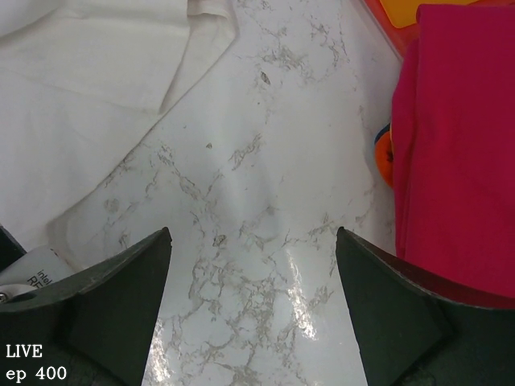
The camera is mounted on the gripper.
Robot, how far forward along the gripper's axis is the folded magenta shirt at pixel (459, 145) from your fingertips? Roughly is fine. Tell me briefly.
0.08 meters forward.
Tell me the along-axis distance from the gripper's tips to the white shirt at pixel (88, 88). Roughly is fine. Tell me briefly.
Something like 0.17 meters.
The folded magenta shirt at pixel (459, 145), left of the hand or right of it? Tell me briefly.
Easy: right.
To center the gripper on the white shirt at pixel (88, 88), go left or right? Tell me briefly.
Should be left.
